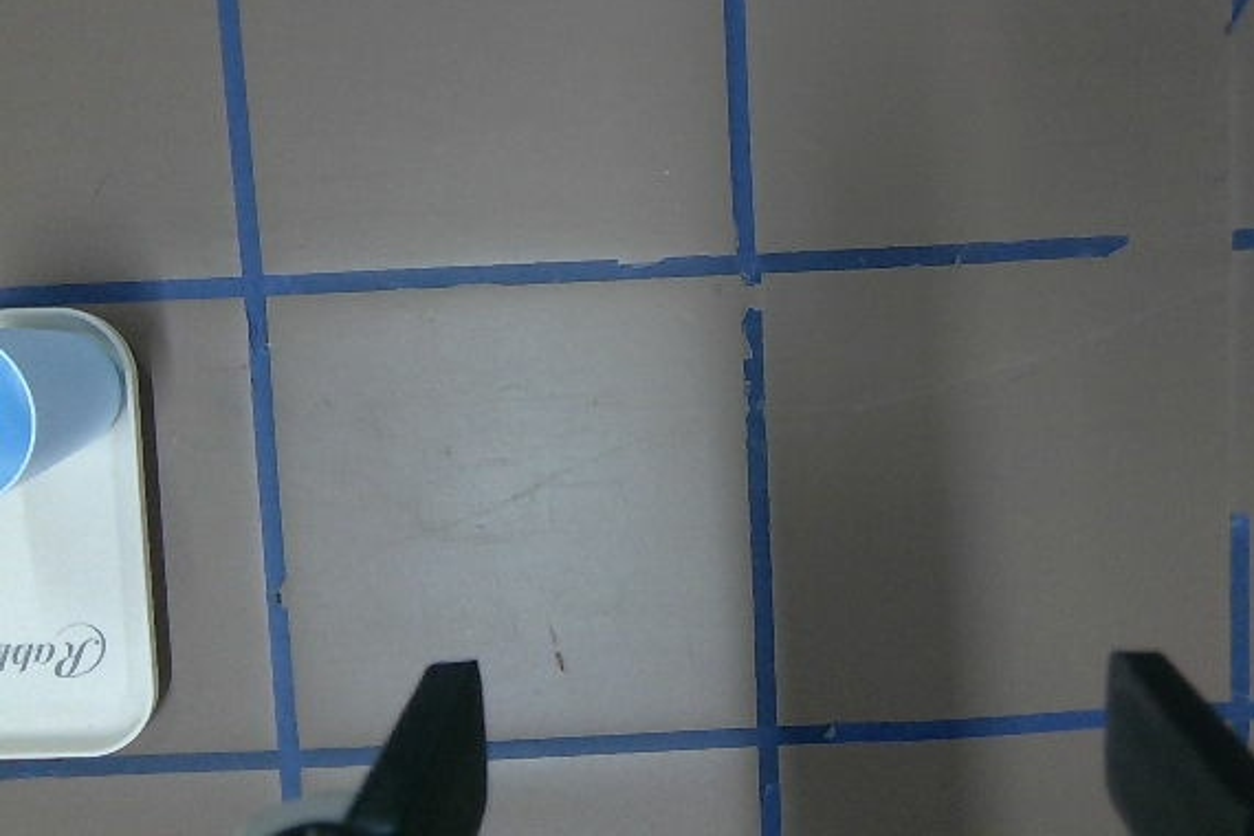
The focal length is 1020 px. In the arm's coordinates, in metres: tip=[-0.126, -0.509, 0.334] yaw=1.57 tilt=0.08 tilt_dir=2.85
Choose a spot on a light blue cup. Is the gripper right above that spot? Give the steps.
Light blue cup: at (60, 383)
Spot straight below the gripper: (725, 403)
Gap right in the image ≈ -0.287 m
Gap up in the image ≈ 0.022 m
Image right, in the arm's axes = (cos(yaw), sin(yaw)) = (cos(1.57), sin(1.57)) = (0.001, 1.000)
Image up, in the arm's axes = (-sin(yaw), cos(yaw)) = (-1.000, 0.001)
Move = gap right * image right + gap up * image up = -0.287 * (0.001, 1.000) + 0.022 * (-1.000, 0.001) = (-0.022, -0.287) m
Target = tip + move = (-0.126, -0.509) + (-0.022, -0.287) = (-0.148, -0.796) m
Distance to move = sqrt((-0.022)^2 + (-0.287)^2) = 0.288 m
Lined up (within 0.02 m)? 0.288 >= 0.02, so no
